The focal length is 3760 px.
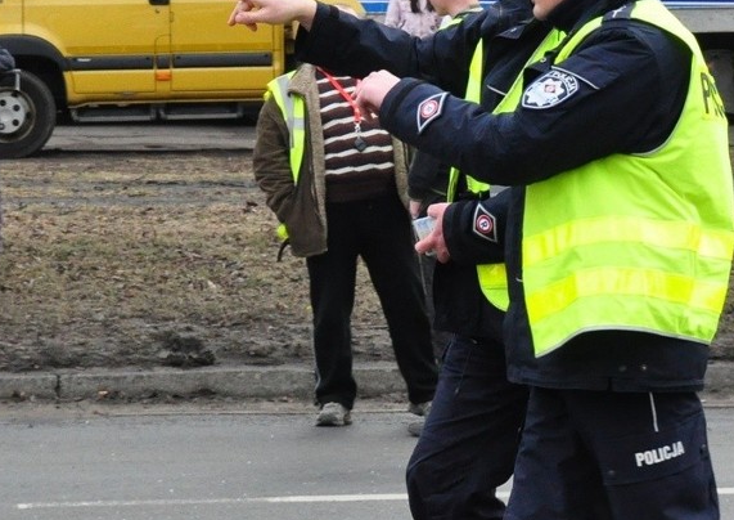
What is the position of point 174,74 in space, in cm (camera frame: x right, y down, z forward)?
(-167, -161, 3265)

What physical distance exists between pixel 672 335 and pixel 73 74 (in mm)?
25344

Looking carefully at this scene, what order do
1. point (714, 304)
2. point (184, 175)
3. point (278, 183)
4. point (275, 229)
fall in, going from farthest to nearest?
1. point (184, 175)
2. point (275, 229)
3. point (278, 183)
4. point (714, 304)

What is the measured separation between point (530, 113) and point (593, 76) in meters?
0.14

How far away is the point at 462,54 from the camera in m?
9.18

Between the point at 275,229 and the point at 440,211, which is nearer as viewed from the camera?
the point at 440,211

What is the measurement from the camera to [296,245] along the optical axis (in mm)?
15803

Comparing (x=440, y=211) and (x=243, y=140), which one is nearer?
(x=440, y=211)

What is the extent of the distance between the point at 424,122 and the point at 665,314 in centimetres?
69

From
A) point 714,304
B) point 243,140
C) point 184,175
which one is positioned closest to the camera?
point 714,304

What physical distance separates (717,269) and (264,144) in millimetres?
8740

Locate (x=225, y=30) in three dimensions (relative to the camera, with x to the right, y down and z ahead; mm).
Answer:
(-1223, -1985, 32527)

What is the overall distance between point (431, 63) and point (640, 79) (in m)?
2.04

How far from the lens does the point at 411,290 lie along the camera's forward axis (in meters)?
15.9

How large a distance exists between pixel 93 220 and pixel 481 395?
1473 cm

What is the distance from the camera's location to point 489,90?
8406 mm

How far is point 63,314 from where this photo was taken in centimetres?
1963

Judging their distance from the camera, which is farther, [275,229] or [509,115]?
[275,229]

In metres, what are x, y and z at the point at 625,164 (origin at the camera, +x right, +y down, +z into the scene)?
(0.50, -0.18, 7.27)

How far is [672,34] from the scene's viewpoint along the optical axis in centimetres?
735

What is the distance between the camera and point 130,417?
17.1 meters

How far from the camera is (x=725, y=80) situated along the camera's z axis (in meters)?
38.9

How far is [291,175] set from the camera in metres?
15.9
